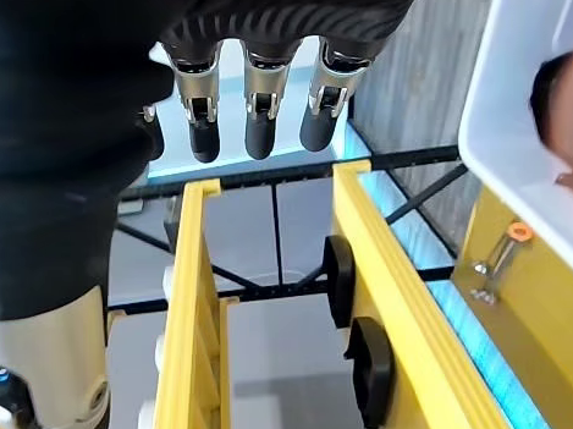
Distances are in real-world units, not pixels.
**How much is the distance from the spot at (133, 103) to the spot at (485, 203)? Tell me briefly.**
They're about 40.2 inches apart.

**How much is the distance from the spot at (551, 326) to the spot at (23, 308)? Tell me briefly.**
They're about 36.4 inches apart.

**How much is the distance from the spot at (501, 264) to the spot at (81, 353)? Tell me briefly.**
They're about 38.7 inches apart.

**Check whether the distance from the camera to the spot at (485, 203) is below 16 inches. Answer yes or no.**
no

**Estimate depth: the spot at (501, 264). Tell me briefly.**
The spot at (501, 264) sits about 35.9 inches away.

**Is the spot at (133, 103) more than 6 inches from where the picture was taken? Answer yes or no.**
no

